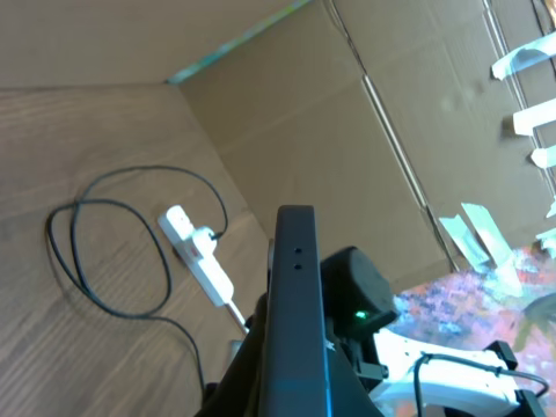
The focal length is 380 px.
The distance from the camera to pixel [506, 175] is 0.927 meters.
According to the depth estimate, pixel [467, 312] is 1.070 meters from the camera.
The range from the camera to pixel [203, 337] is 0.660 meters.
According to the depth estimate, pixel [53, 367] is 0.418 meters from the camera.
